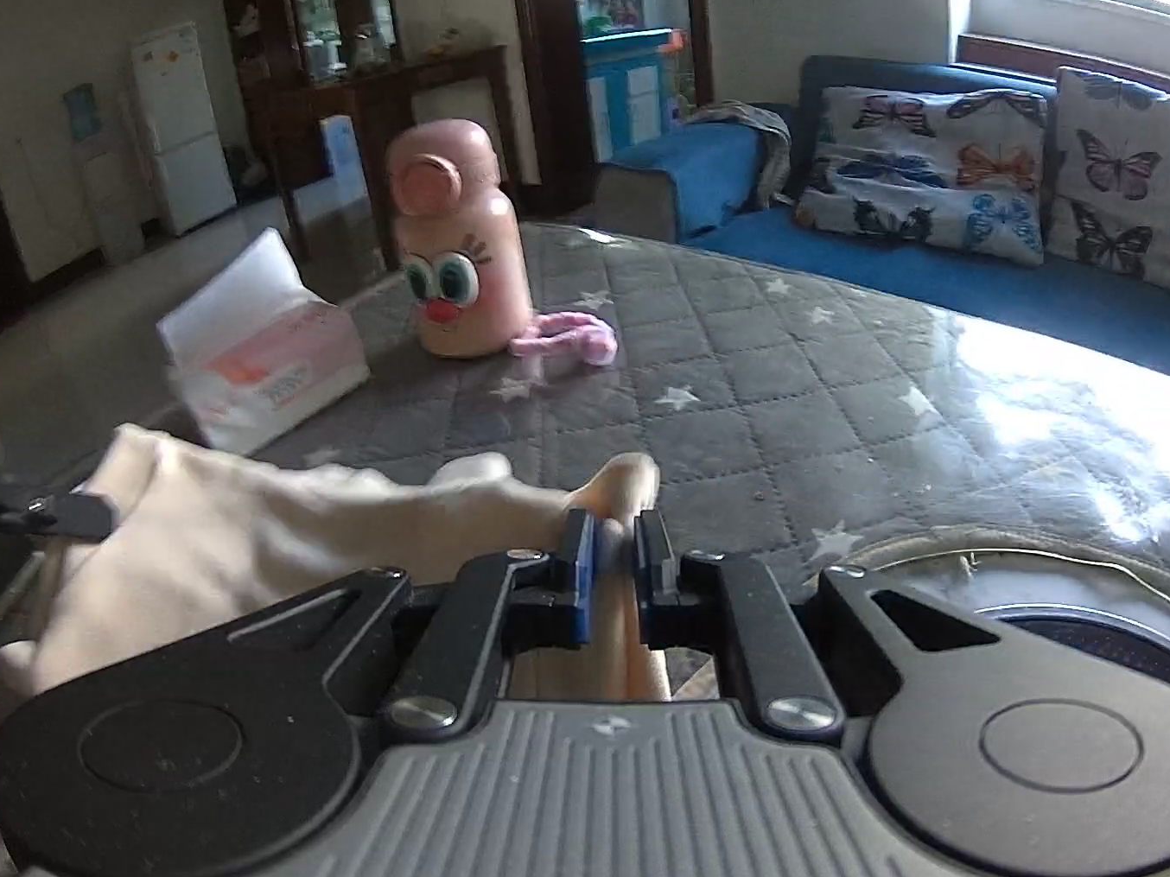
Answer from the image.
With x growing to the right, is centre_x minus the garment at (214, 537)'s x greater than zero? Yes
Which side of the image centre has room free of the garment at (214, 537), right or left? Right
